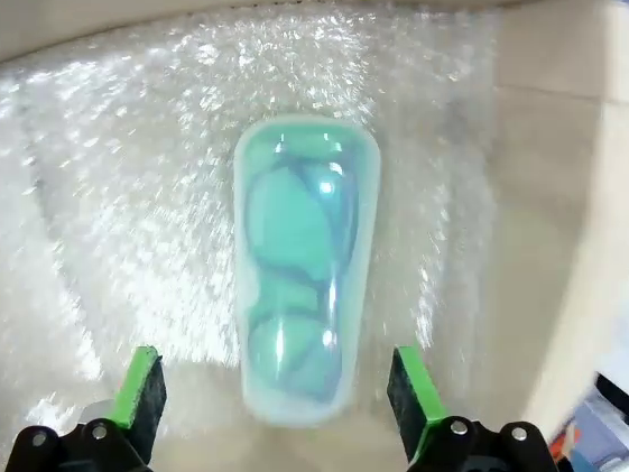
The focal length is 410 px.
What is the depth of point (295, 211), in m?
0.171
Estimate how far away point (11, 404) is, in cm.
22.8
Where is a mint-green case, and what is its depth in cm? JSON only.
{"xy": [306, 268], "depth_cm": 18.0}
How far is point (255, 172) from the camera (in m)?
0.169
